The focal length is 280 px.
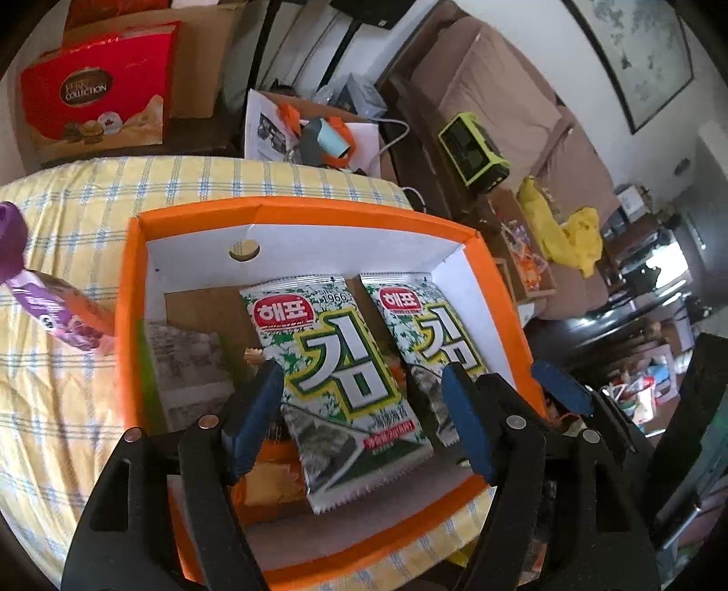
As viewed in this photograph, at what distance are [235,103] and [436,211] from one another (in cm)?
71.2

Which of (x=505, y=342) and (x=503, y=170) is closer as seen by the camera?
(x=505, y=342)

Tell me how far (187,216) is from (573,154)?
4.679 ft

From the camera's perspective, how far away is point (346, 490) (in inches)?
4.52

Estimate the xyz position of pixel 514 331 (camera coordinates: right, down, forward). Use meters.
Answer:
(0.119, 0.030, 0.195)

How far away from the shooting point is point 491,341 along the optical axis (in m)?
0.212

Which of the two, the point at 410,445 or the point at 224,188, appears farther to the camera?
the point at 224,188

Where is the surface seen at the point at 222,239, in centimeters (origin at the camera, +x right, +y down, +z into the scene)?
(-7.8, -3.0, 14.3)

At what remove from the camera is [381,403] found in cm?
15.1

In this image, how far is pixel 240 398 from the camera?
0.079m

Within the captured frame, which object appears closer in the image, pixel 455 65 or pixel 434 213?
pixel 434 213

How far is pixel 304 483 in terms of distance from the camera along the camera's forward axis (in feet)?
0.370

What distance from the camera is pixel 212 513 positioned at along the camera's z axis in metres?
0.038

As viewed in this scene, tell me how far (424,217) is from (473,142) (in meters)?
0.348

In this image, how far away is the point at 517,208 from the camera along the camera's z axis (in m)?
0.761

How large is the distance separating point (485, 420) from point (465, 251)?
18.3cm

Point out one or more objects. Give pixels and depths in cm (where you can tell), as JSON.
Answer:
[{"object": "purple pouch", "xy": [46, 305]}, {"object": "orange box", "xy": [314, 212], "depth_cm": 15.6}, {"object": "yellow checked tablecloth", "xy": [68, 387]}]

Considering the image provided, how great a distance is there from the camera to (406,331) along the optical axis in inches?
7.80
